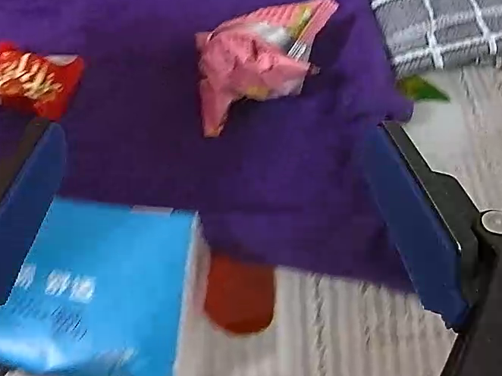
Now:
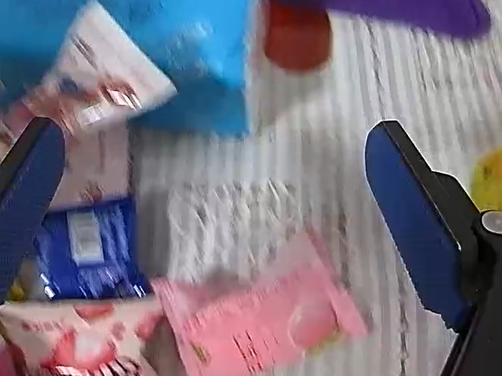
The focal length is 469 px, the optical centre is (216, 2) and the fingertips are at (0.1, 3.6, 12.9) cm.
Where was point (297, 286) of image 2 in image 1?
out of view
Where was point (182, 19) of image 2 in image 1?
[108, 340]
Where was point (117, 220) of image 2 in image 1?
out of view
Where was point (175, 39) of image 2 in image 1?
[104, 359]
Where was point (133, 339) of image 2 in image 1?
out of view
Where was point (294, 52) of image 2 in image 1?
[237, 310]
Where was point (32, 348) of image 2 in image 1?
out of view
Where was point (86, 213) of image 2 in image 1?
out of view
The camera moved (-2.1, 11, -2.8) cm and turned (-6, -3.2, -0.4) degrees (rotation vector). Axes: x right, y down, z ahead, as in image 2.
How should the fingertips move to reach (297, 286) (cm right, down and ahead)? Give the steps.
Same point in image 1: out of view, so can't triangulate
Estimated depth ≈ 15.3 cm
Right of the camera ≈ 3.1 cm
Down from the camera ≈ 10.8 cm
From the fingertips = (right, down, depth) - fingertips = (3.1, 10.8, 15.3) - (0.1, 3.6, 12.9) = (3.0, 7.2, 2.4) cm
Would closing now pinch that exact spot? no
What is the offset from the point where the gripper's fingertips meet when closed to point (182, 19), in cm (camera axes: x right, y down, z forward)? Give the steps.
Same point in image 1: (108, 340)
Lens distortion: too large to triangulate
Estimated depth ≈ 19.1 cm
Right of the camera = (x - centre x) · depth / focal length = (182 - 216) · 19.1 / 469 = -1.4 cm
Down from the camera = (y - centre y) · depth / focal length = (19 - 2) · 19.1 / 469 = 0.7 cm
From the fingertips = (right, down, depth) - fingertips = (-1.4, 0.7, 19.1) - (0.1, 3.6, 12.9) = (-1.5, -2.9, 6.2) cm
Would closing now pinch that exact spot? no
